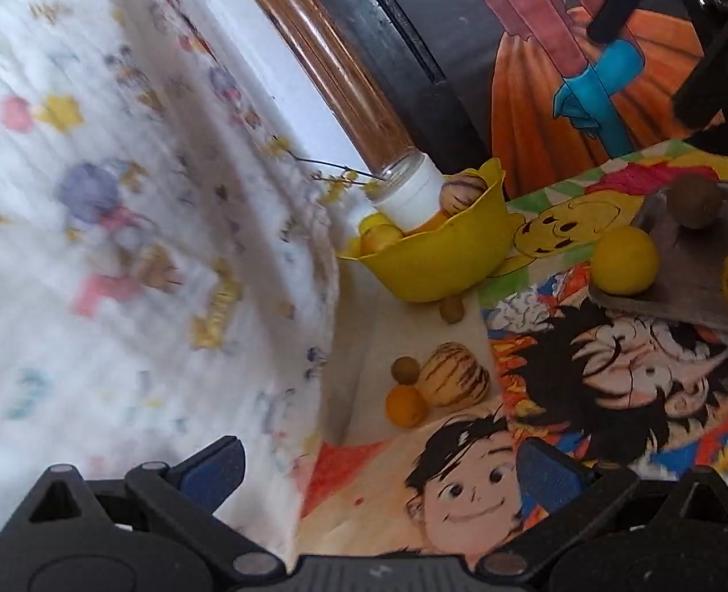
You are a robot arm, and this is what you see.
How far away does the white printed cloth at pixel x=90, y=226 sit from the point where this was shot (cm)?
Approximately 16.9 centimeters.
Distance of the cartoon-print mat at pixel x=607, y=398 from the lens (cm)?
Approximately 24.0 centimeters.
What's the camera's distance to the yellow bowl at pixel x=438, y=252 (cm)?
Approximately 42.0 centimeters.
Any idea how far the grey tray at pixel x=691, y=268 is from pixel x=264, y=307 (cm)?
Approximately 35.7 centimeters.
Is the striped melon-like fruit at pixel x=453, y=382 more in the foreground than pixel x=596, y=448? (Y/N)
N.
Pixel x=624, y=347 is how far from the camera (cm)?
Approximately 26.7 centimeters.
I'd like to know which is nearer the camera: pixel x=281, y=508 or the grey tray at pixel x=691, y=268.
Pixel x=281, y=508.
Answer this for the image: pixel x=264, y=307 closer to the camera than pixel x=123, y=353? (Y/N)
N.
